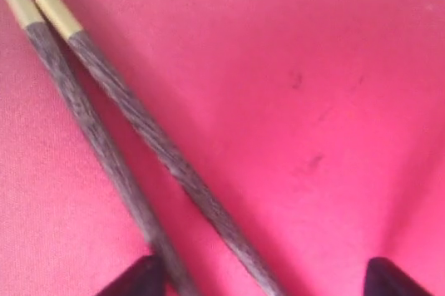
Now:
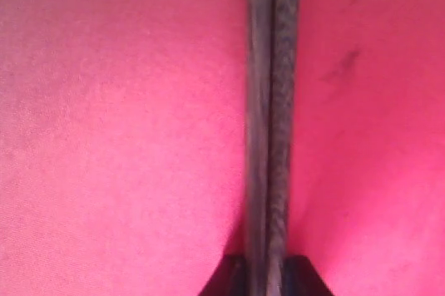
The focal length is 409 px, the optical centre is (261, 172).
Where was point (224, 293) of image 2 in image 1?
on the gripper
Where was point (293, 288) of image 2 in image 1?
on the gripper
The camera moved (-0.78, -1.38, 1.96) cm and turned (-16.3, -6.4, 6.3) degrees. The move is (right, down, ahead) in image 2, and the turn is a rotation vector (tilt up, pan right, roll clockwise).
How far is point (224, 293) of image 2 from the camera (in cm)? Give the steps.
In image 1: it moves with the camera, so can't triangulate
Depth ≈ 9.2 cm
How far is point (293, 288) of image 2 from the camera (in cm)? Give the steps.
In image 1: it moves with the camera, so can't triangulate
Depth ≈ 9.7 cm
